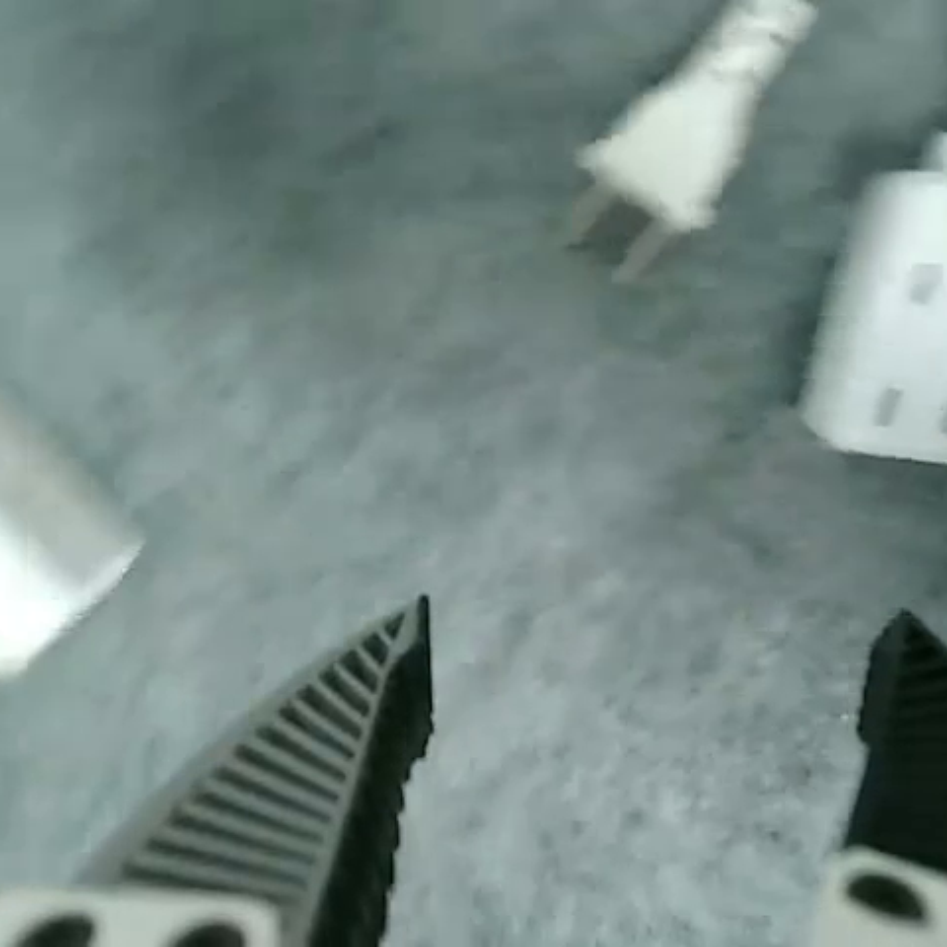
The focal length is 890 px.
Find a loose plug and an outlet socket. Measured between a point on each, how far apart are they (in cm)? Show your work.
Loose plug: at (687, 145), depth ≈ 14.6 cm
Outlet socket: at (938, 316), depth ≈ 14.5 cm
Gap in the image plane ≈ 4.9 cm
Depth gap = 14.6 − 14.5 = 0.1 cm
Total distance = √(gap in the image plane² + depth gap²) = √(4.9² + 0.1²) = 4.9 cm
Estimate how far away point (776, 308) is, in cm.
16.1
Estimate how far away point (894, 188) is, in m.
0.141
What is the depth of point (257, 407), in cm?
16.4
